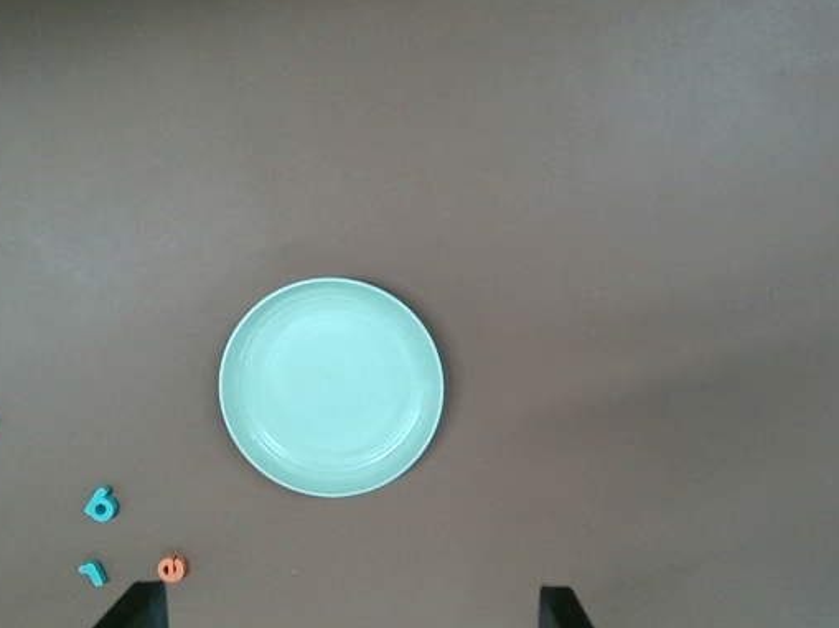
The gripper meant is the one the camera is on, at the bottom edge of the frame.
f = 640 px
Prompt: The pale mint-green plate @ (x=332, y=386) on the left side of the tool?
Response: Yep.

Prompt: Please tell me the depth of the pale mint-green plate as seen from the camera. Give it in cm.
Response: 58.3 cm.

